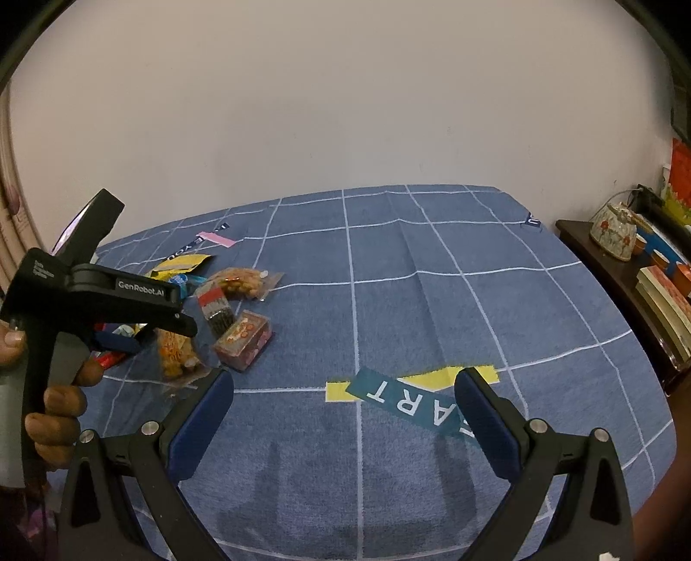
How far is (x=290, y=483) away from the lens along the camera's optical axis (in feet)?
0.452

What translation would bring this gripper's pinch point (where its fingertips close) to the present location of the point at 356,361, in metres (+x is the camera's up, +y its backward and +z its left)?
(-0.018, -0.080, -0.009)

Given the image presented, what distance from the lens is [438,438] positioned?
15.1 centimetres

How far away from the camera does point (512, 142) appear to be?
0.415m

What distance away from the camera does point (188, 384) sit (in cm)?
20.1

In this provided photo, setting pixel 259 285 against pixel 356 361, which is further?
pixel 259 285

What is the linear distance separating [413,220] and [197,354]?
33.7 cm

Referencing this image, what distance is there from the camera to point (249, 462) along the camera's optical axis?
149 millimetres

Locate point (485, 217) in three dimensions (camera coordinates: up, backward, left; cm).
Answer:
(12.3, -37.5, -22.8)

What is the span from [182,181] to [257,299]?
0.420 m

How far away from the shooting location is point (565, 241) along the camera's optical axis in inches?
18.94

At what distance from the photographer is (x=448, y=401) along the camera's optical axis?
0.561 ft

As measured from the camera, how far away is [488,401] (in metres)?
0.075

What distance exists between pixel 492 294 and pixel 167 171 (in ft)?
2.156

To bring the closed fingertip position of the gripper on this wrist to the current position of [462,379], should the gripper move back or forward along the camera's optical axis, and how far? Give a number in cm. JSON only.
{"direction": "back", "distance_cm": 3.5}

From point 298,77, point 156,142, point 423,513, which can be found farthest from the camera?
point 156,142

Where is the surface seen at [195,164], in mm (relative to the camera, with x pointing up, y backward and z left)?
(278, -458, 318)

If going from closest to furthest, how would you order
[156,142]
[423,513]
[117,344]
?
[423,513]
[117,344]
[156,142]

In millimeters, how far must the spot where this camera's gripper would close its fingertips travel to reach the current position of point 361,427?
67

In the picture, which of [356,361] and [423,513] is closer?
[423,513]

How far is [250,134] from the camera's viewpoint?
430 millimetres

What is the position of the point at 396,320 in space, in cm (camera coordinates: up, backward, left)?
(-2.4, -23.8, -4.7)

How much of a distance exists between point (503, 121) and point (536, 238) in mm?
283

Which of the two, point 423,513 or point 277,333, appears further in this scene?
point 277,333

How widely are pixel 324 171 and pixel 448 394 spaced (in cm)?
45.7

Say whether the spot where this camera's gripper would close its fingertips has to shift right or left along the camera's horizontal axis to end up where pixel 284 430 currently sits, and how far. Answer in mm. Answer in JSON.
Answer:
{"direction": "left", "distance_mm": 43}

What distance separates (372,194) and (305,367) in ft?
1.209
